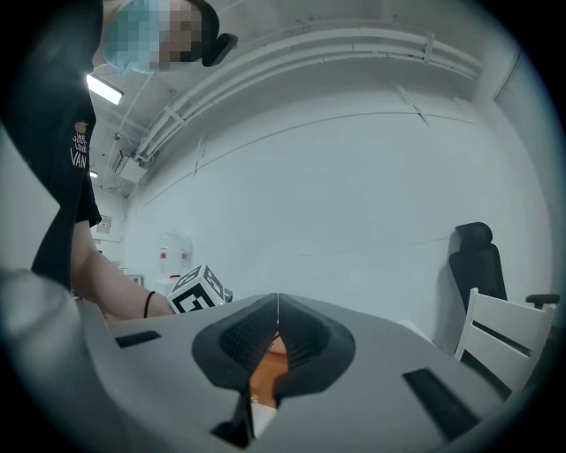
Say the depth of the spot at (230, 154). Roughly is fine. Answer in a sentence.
It's 1.2 meters away.
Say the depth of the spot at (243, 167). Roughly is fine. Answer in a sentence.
It's 1.1 meters away.
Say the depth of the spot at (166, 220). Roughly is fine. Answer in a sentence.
It's 1.5 meters away.
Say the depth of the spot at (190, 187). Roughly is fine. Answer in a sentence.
It's 1.4 meters away.
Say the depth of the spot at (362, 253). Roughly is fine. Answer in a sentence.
It's 0.7 meters away.
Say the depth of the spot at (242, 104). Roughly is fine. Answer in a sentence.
It's 1.4 meters away.
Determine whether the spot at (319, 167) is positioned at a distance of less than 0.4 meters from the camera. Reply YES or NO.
NO
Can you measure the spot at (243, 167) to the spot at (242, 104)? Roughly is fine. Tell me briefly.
About 1.2 meters, straight-line.
